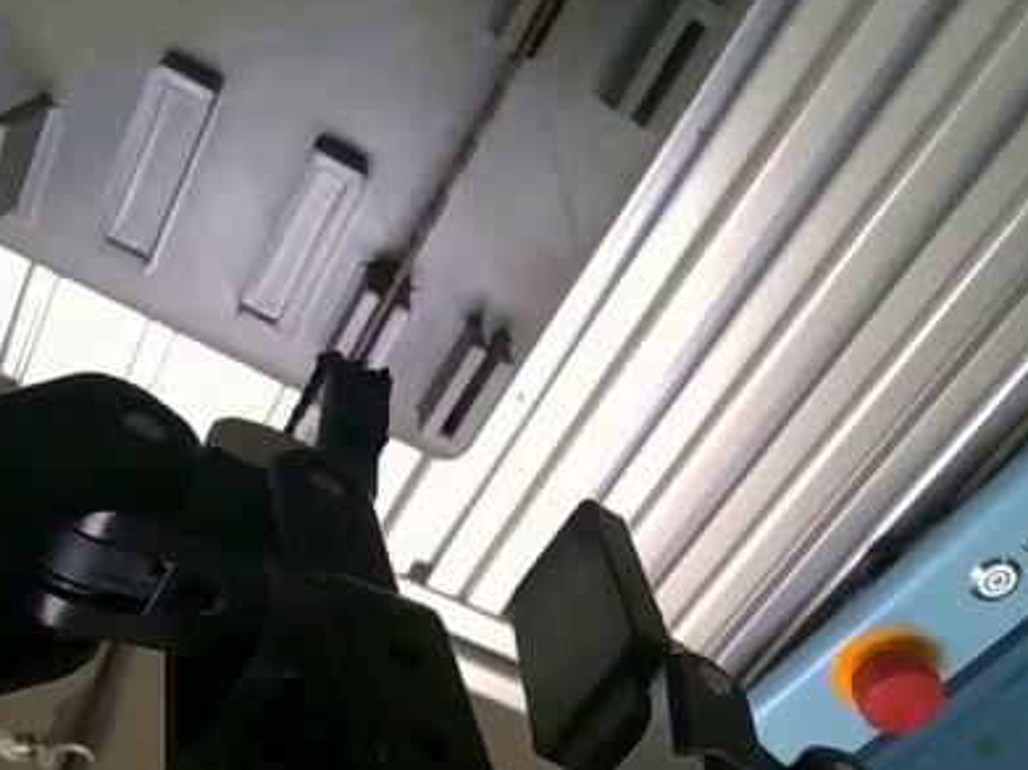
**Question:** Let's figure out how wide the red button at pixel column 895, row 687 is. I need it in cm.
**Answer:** Approx. 2.8 cm.

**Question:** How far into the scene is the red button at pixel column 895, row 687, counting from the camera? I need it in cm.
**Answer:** Approx. 35.4 cm.

